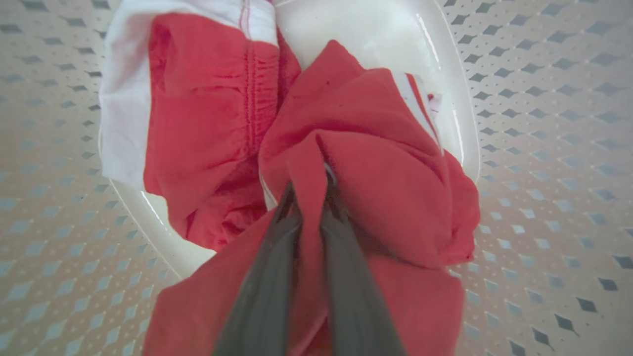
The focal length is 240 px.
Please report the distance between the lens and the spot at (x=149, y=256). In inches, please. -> 6.5 inches
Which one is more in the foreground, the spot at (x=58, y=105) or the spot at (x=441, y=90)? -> the spot at (x=58, y=105)
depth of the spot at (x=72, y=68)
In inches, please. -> 4.4 inches
